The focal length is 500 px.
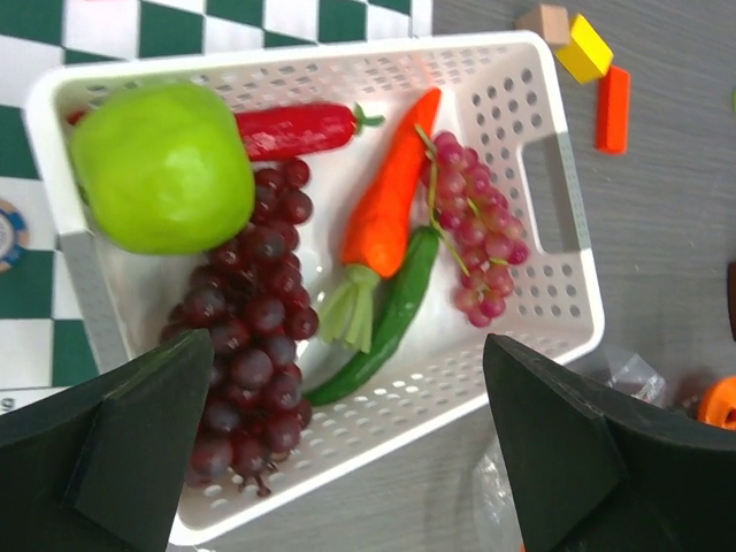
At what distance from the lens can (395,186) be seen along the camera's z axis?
324mm

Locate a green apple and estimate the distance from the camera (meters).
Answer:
(163,167), 0.190 meters

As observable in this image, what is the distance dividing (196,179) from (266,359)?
0.316ft

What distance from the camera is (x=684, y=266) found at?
53.0cm

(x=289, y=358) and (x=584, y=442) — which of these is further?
(x=289, y=358)

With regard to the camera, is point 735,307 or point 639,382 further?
point 735,307

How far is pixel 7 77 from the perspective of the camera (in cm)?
25.2

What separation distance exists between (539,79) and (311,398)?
251mm

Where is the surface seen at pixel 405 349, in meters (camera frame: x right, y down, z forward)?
(0.027, 0.053, 0.363)

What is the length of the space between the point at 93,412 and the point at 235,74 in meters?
0.199

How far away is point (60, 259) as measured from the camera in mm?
263

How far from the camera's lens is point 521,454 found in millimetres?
117

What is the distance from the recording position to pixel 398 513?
36.4 centimetres

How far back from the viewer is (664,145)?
0.515m

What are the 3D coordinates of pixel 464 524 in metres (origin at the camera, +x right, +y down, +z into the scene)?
(0.075, 0.197, 0.392)

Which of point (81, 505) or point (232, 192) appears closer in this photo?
point (81, 505)

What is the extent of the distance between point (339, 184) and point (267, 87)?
89mm

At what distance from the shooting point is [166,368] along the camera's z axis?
111 mm

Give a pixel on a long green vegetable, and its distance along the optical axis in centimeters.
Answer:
[389,329], 31.9 centimeters

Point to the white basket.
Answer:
[568,219]
